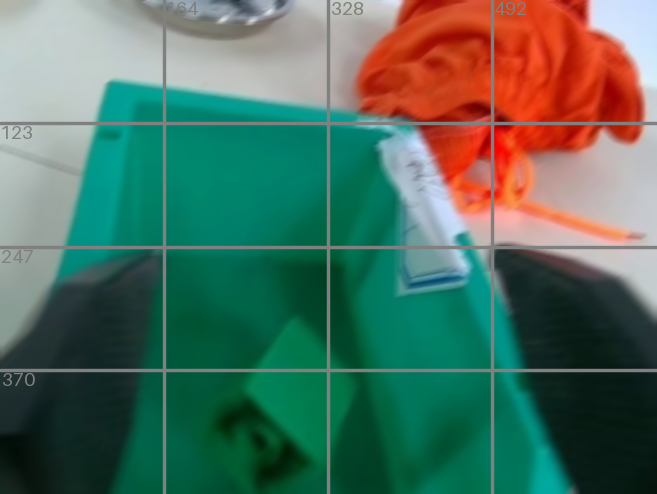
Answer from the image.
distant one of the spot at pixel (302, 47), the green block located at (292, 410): The spot at pixel (302, 47).
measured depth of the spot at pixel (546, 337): 8 cm.
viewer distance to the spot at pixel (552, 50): 38 cm.
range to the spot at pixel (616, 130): 43 cm.
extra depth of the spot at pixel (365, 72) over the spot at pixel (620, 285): 33 cm.
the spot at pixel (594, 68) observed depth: 39 cm.
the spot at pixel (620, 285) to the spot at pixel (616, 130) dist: 42 cm.
